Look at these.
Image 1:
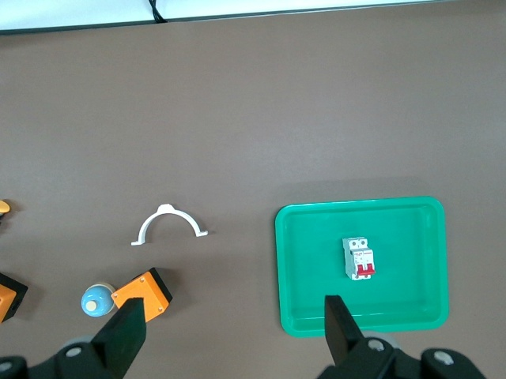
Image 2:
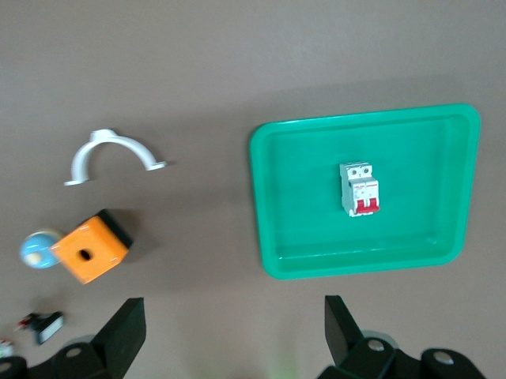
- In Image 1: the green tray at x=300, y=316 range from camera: 62cm.
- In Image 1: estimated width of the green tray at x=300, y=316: 33cm.
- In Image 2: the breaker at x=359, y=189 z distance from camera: 43cm.
